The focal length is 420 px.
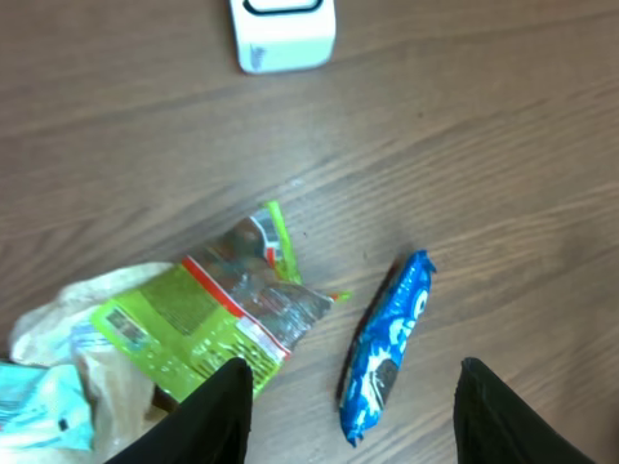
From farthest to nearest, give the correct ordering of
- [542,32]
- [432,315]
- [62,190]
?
1. [542,32]
2. [432,315]
3. [62,190]

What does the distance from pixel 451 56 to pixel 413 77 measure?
0.182 feet

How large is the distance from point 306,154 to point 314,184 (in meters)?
0.03

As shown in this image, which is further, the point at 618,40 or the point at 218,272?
the point at 618,40

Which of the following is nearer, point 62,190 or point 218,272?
point 218,272

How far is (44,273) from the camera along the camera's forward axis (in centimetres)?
38.8

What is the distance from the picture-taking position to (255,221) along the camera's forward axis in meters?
0.39

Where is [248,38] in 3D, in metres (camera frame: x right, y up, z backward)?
(-0.051, 0.166, -0.363)

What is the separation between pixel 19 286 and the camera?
38.5 centimetres

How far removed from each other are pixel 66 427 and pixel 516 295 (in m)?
0.44

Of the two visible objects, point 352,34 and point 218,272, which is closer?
point 218,272

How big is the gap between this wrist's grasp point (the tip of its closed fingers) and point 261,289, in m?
0.27

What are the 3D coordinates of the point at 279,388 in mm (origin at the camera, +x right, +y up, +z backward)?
(-28, -152, -409)

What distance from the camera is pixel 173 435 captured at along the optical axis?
0.06 meters

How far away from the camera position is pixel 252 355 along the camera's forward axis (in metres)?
0.35

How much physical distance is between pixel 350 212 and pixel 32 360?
29.6cm

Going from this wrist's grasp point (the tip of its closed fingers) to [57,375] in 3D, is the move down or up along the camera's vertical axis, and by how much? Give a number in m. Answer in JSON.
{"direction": "down", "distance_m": 0.069}

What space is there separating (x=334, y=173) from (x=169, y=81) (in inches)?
7.08

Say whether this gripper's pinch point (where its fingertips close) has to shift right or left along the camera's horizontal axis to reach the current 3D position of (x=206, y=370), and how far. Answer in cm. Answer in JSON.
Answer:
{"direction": "left", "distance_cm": 9.1}

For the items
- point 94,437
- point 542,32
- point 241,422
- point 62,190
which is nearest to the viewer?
point 241,422

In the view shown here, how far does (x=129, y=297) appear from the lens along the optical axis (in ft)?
1.16

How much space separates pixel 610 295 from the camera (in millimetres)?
465

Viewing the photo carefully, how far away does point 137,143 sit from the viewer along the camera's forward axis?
40.5 centimetres

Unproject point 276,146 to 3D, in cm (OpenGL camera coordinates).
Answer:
(-3.1, 8.5, -42.2)

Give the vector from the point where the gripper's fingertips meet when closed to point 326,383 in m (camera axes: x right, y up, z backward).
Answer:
(0.010, -0.116, -0.320)

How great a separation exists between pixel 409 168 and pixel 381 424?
0.877 ft

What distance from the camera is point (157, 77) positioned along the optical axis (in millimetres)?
411
